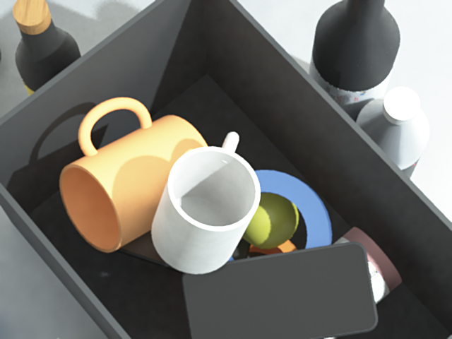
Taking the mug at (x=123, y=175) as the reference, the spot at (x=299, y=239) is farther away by 7 inches.
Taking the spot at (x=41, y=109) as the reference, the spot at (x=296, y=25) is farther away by 9 inches.
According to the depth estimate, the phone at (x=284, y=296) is 38 inches from the camera.
